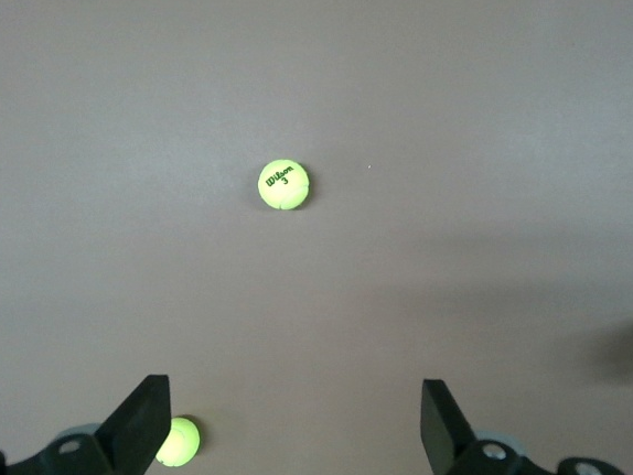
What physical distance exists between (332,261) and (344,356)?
0.15m

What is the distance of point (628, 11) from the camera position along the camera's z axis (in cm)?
56.9

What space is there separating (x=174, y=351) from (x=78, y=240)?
222 millimetres

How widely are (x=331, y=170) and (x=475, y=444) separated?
52.5cm

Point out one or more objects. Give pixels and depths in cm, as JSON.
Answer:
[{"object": "ball", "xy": [283, 184], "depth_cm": 56.2}]

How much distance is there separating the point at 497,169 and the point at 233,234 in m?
0.39

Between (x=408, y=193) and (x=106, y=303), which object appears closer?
(x=408, y=193)

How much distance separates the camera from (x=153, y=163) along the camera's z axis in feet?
2.07

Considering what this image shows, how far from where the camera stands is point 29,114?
0.64 m

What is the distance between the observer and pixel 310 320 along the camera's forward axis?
0.64 meters

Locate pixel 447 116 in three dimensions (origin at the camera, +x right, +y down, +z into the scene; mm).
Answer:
(184, -170, 598)

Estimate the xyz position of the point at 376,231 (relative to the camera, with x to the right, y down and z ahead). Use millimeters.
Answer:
(87, -8, 622)

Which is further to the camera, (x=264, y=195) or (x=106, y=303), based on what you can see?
(x=106, y=303)

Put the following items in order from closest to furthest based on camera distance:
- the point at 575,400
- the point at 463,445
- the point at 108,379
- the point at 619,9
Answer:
the point at 463,445 → the point at 619,9 → the point at 575,400 → the point at 108,379

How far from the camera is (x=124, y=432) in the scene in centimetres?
11.9

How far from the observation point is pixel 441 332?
63.1cm

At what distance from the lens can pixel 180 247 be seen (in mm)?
642

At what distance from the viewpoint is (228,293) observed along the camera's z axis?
645 millimetres
